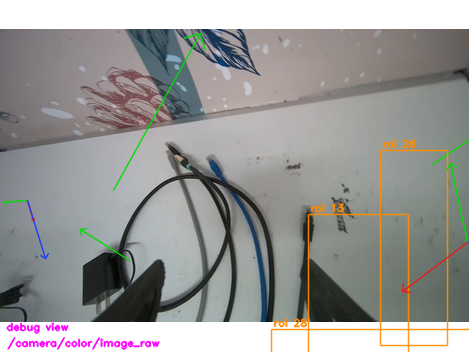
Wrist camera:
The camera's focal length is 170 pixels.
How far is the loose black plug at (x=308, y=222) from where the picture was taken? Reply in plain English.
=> I'd estimate 226 millimetres.
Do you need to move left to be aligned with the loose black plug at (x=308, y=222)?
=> no
